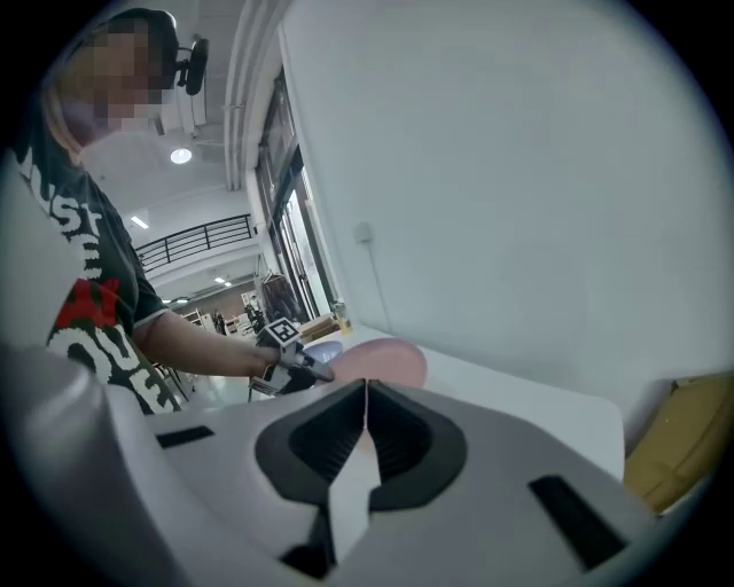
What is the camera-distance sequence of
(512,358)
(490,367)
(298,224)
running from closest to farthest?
(512,358), (490,367), (298,224)

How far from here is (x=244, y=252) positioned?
4.42 meters

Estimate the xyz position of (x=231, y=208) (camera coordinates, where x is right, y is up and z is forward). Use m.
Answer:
(-4.125, 2.594, 4.130)

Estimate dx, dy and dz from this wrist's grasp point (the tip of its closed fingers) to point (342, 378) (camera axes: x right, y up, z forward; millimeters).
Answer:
(-55, -156, 291)

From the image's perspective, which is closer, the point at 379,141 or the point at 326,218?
the point at 379,141

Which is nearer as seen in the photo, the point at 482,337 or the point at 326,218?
the point at 482,337

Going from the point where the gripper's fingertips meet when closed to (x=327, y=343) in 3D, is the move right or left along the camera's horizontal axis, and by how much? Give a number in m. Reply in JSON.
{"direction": "left", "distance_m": 0.192}

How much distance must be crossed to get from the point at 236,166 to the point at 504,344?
235.00 inches

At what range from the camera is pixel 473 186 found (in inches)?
15.00

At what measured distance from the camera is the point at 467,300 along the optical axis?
1.676ft

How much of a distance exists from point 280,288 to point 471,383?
3.56 m

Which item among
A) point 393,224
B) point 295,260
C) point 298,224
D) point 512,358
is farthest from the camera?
point 295,260

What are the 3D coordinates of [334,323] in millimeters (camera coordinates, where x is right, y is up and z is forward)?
(-240, -219, 1229)

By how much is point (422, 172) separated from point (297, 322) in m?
3.42

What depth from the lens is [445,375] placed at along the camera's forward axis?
1.432ft

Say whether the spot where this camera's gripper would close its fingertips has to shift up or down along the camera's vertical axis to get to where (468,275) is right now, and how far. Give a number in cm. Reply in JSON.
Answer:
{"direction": "up", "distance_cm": 10.8}

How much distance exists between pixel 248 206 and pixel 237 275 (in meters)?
2.30

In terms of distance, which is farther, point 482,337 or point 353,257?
point 353,257

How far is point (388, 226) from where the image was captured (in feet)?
2.20

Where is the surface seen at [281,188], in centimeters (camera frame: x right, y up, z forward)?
(-125.7, 154.0, 215.8)

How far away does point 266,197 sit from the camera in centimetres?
344.1

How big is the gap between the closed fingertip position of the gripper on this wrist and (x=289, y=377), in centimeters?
30.2

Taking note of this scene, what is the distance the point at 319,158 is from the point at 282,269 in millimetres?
3627

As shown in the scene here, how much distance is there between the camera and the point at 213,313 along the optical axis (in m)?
4.76

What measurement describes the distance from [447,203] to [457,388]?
513mm

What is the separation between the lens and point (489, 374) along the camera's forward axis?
0.38 m

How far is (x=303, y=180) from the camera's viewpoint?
183.0 centimetres
